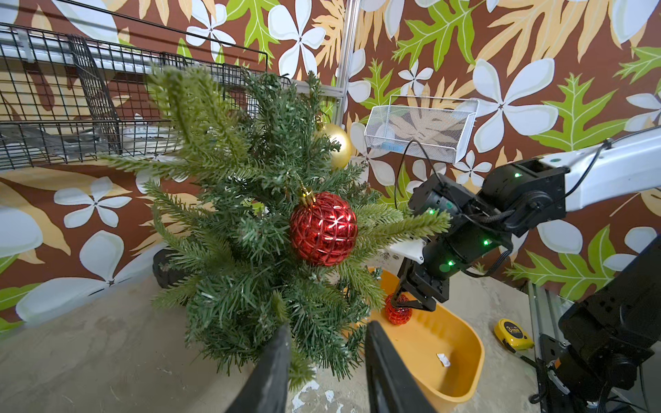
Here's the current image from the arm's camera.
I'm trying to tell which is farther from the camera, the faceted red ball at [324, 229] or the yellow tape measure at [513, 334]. yellow tape measure
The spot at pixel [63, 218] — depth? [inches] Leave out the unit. 15.4
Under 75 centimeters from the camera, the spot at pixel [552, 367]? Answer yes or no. Yes.
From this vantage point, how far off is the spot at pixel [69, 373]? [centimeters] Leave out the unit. 32.7
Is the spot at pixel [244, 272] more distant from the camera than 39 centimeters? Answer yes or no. No.
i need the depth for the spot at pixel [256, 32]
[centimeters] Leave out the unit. 54.1
